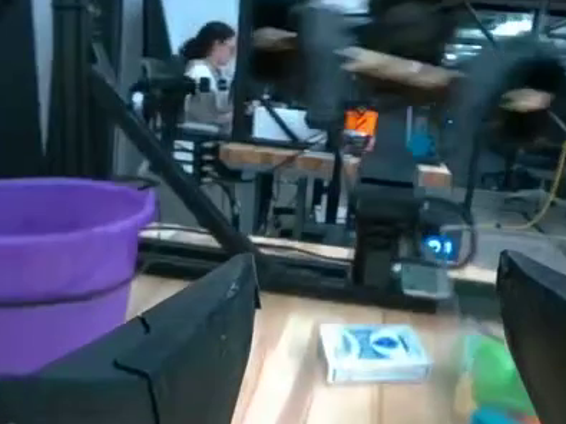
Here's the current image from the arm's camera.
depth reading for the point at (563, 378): 0.075 m
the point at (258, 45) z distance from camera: 0.275 m
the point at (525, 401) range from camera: 0.286 m
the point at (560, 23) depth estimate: 3.884 m
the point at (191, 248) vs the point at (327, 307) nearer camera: the point at (327, 307)
